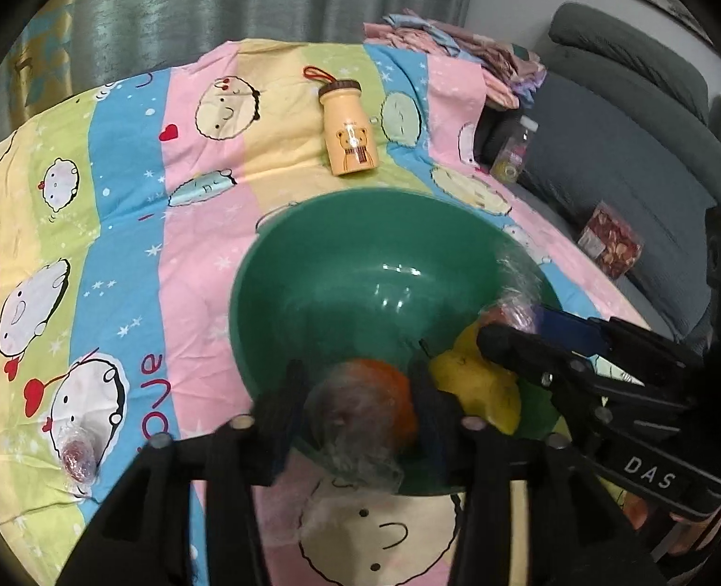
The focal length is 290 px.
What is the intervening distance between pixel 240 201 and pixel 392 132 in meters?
0.291

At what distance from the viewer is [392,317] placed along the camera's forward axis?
9.24 inches

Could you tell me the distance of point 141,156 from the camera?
27.0 cm

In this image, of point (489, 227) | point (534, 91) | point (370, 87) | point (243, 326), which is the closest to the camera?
point (243, 326)

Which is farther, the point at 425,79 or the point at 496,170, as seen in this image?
the point at 496,170

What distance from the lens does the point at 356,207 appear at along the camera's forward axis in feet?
0.698

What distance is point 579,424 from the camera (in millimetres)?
65

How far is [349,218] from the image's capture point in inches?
8.49

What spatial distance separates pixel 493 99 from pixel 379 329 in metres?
0.525

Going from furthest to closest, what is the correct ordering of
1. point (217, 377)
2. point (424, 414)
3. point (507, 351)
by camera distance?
1. point (217, 377)
2. point (507, 351)
3. point (424, 414)

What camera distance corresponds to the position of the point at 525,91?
1.470 feet

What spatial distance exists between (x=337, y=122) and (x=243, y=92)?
0.473 feet

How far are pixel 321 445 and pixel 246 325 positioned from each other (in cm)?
7.0

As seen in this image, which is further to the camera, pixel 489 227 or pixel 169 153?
pixel 169 153

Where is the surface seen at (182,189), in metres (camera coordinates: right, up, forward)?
(-0.250, 0.146, 0.329)

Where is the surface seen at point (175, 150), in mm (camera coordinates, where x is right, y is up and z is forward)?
(-246, 190, 289)

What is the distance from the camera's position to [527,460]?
61mm

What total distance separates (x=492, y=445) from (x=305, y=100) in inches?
17.58

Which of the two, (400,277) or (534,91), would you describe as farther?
(534,91)

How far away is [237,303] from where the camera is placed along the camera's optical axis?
0.438ft

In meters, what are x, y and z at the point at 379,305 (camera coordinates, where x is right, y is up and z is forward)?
(0.016, -0.010, 0.238)

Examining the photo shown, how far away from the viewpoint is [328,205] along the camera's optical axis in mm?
200

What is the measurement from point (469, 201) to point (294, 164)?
0.275 m
